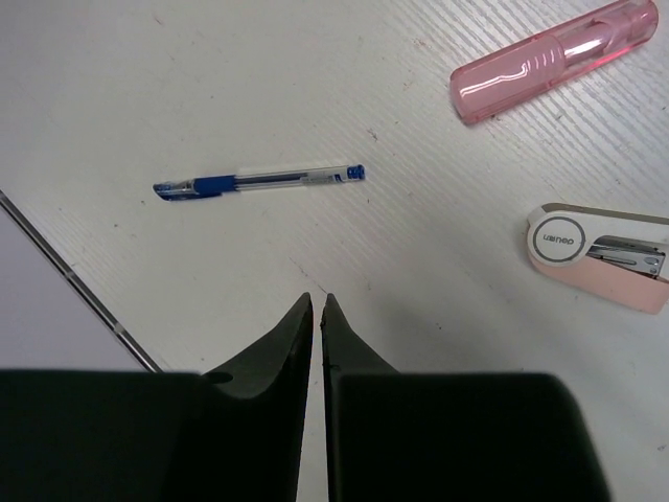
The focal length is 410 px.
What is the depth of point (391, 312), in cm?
24.7
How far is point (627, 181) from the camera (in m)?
0.190
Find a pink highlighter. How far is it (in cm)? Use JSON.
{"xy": [554, 58], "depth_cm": 18.0}
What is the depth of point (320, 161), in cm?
24.2
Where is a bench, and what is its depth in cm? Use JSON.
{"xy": [158, 84], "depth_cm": 27.0}
